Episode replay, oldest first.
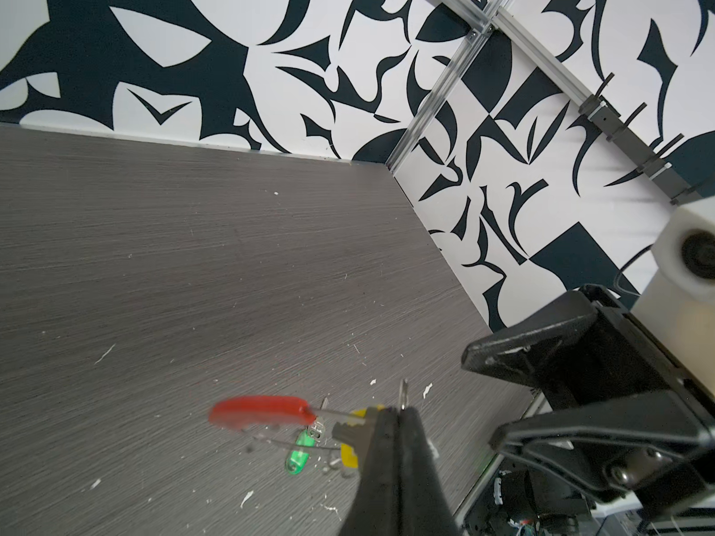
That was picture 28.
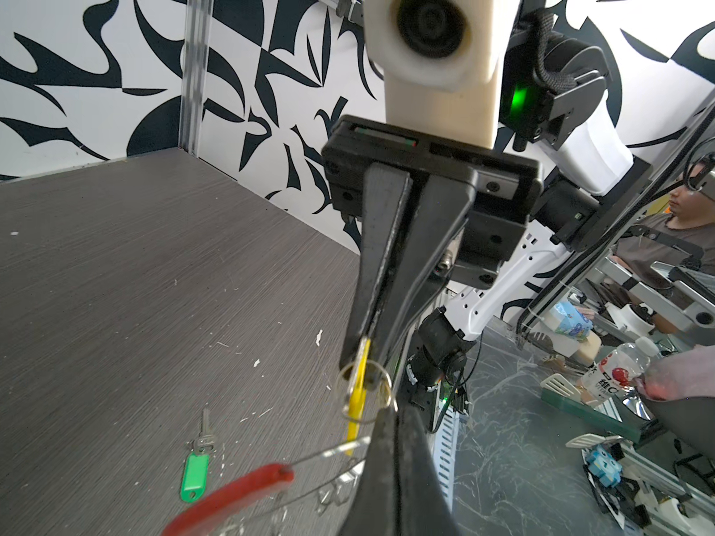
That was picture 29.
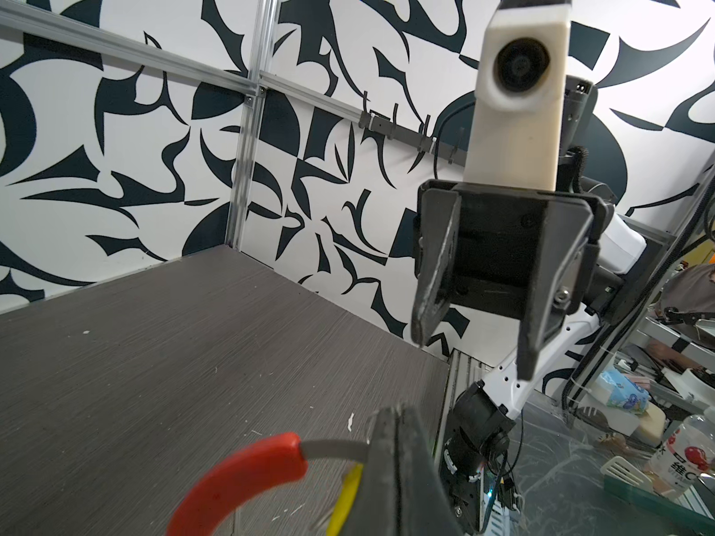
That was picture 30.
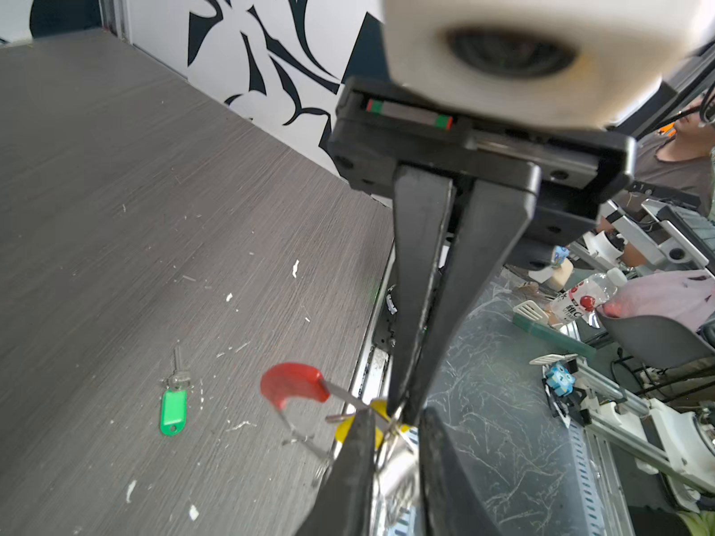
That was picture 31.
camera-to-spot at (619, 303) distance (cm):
109.4
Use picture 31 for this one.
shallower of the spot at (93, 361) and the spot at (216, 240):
spot at (93, 361)
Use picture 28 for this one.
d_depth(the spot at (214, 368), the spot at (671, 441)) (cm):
29.8
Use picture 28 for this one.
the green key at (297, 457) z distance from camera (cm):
39.2
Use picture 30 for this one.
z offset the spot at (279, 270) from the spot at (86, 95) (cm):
41.3
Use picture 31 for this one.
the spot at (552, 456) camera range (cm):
51.6
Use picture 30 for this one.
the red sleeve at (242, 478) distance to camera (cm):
11.2
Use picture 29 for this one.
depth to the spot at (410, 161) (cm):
12.9
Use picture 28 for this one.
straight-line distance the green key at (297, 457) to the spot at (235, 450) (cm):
7.3
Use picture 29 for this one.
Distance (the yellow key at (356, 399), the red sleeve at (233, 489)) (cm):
6.3
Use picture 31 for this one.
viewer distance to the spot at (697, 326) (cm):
93.7
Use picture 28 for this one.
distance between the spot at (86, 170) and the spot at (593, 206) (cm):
88.2
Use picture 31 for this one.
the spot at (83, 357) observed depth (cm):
36.6
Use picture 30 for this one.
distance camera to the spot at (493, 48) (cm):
11.9
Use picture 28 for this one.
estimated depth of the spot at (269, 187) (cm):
62.8
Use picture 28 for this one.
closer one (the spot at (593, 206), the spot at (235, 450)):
spot at (235, 450)
